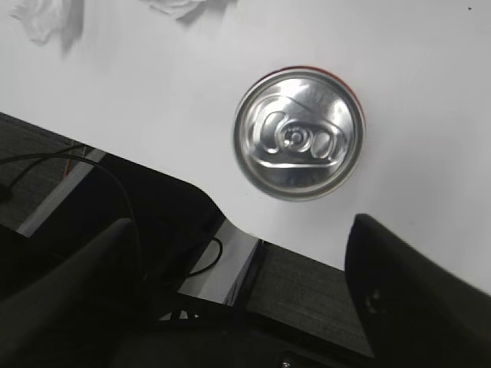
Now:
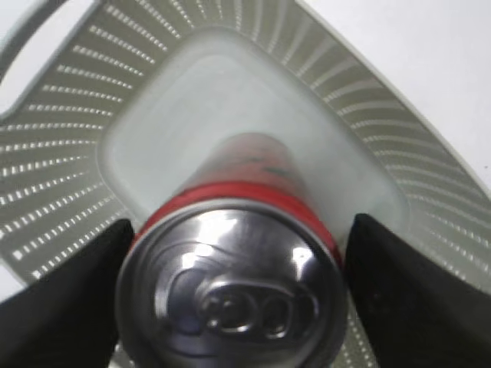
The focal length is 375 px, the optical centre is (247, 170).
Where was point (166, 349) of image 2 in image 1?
moved
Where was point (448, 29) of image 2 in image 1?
out of view
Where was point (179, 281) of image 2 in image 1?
moved
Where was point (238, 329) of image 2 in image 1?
moved
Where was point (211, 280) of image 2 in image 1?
moved
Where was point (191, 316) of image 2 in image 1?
moved
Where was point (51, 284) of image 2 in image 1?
on the gripper
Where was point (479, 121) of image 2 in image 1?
out of view
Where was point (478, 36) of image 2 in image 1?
out of view
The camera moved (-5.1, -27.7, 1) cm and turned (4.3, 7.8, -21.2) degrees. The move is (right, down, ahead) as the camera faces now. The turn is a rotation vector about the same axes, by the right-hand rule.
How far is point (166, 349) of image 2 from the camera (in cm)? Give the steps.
Same point in image 1: it moved, so can't triangulate
Depth by eye: about 9.1 cm
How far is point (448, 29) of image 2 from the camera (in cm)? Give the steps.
Same point in image 1: out of view, so can't triangulate
Depth by eye: about 20.2 cm
